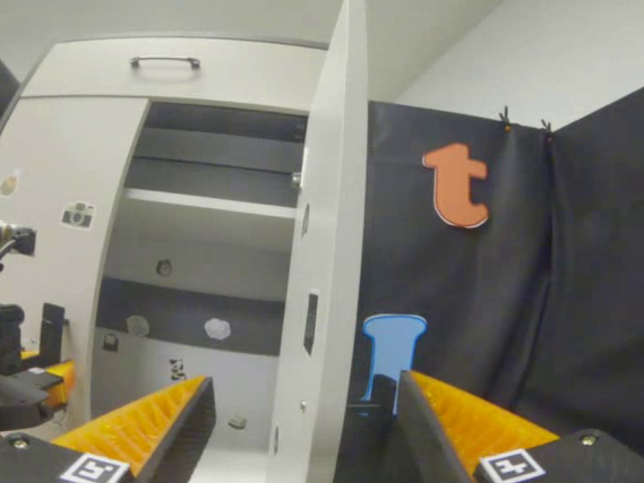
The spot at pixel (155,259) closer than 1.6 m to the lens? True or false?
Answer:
true
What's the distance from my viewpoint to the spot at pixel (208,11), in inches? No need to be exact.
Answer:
about 56 in
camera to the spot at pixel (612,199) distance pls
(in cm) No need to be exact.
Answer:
about 64 cm
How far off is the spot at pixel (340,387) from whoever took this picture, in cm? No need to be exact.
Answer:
about 16 cm
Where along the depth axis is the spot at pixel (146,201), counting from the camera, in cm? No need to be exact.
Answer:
about 40 cm
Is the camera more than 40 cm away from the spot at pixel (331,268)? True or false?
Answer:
false
